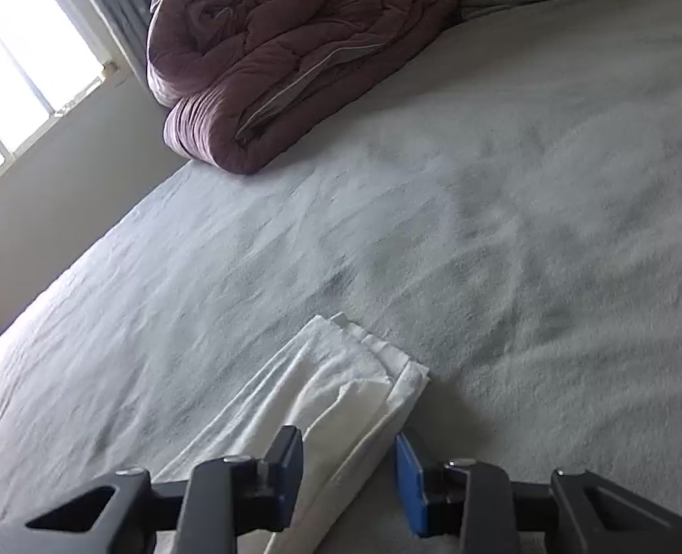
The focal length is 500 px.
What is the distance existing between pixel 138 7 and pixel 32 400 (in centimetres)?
192.7

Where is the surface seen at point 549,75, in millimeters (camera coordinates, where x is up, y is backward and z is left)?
(160, -343, -161)

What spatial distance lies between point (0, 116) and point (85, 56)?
1.695 ft

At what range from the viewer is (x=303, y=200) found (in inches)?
16.72

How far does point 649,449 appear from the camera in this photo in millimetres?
112

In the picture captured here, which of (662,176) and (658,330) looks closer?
(658,330)

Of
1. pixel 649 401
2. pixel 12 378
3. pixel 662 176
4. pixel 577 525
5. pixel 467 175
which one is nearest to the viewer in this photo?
pixel 577 525

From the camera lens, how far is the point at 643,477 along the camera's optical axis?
0.106 meters

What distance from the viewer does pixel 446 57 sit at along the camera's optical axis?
1.869ft

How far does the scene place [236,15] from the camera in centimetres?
64.5

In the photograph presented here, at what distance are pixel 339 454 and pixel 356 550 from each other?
0.032 meters

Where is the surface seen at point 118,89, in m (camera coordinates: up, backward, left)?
(0.876, -2.007, 1.011)

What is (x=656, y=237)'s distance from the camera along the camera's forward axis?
0.167 m

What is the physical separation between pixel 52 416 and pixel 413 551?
0.401 metres

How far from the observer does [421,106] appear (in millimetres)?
454

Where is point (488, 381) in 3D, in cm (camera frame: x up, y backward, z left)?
(-3.6, -16.6, -5.2)

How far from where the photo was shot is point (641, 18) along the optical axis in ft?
1.068

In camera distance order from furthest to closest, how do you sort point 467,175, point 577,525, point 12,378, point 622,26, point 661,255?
point 12,378, point 622,26, point 467,175, point 661,255, point 577,525

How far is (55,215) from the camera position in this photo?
2054 millimetres

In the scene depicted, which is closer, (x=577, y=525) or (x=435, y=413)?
(x=577, y=525)

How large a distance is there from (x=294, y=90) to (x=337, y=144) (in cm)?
19.2

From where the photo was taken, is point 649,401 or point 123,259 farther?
point 123,259

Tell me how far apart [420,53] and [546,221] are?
1.829ft
